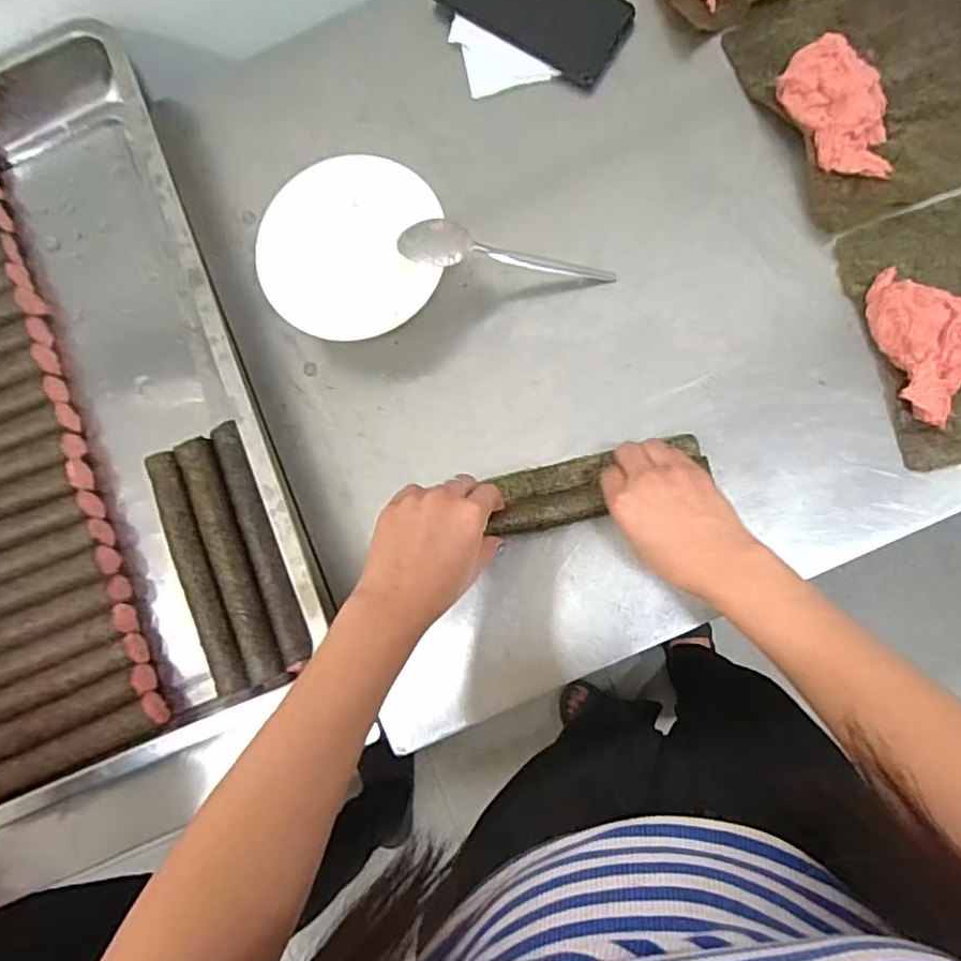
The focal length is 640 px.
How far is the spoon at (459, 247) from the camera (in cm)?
49.5
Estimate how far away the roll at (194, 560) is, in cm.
50.2
